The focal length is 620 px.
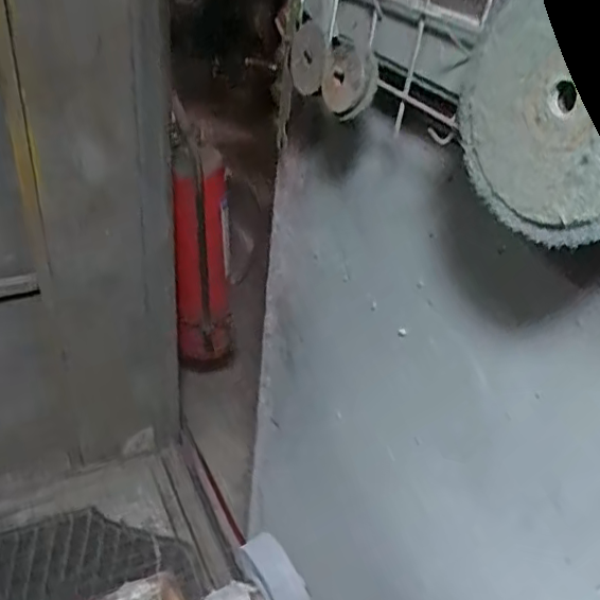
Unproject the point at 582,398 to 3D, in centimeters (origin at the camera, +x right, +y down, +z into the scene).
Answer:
(19.0, 6.6, 41.6)

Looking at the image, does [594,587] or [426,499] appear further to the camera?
[426,499]

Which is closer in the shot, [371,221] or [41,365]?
[371,221]

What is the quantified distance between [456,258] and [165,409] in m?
1.195

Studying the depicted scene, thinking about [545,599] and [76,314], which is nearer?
[545,599]

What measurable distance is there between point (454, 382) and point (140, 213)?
0.855 meters

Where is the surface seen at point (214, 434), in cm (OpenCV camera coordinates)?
(-21.7, 34.1, 157.4)

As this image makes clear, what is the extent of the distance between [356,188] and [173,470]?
1190 mm

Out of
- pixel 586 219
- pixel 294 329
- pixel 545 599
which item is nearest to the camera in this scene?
pixel 586 219

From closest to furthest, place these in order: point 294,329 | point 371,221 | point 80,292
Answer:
point 371,221 → point 294,329 → point 80,292

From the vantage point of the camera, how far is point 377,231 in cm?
57.2

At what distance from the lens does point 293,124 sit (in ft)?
1.966

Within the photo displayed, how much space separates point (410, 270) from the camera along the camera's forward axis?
53.8 centimetres

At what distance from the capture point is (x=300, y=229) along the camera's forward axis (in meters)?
0.682

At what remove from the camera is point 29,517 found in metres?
1.400

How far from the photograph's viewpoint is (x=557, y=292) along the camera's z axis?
0.410 m

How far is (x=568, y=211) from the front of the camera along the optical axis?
0.988 ft

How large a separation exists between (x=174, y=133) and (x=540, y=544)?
1032mm

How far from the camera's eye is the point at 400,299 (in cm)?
56.2

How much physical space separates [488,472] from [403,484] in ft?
0.396

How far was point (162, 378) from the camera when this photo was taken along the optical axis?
5.009 feet

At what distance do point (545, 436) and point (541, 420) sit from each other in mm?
12

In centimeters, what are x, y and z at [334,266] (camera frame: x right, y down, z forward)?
(3.6, -3.5, 64.6)
